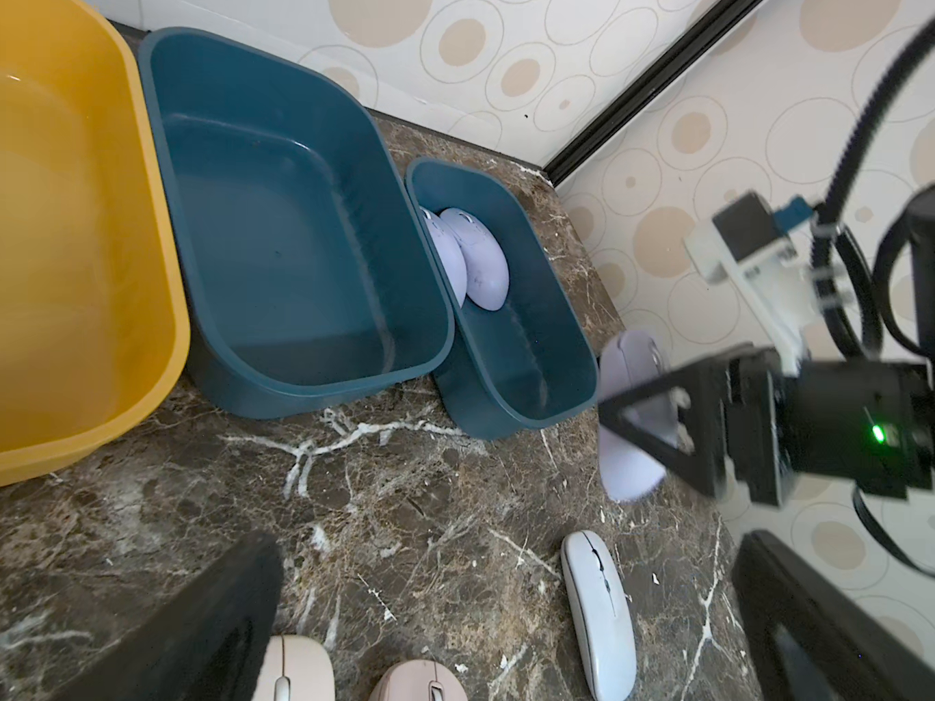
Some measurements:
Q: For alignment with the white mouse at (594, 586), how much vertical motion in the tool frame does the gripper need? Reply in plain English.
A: 26.5 centimetres down in the tool frame.
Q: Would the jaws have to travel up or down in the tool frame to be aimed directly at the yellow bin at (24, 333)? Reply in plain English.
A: The gripper should go down.
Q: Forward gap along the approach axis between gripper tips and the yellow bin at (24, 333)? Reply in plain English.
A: Roughly 12.2 centimetres.
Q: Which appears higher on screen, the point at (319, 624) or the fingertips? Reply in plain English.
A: The fingertips are higher in the photo.
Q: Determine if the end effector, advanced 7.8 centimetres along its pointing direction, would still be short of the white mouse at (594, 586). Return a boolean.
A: true
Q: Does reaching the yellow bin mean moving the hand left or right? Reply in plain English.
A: The yellow bin? left.
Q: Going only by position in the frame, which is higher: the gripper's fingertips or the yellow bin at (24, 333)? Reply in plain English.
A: The yellow bin at (24, 333) is higher in the frame.
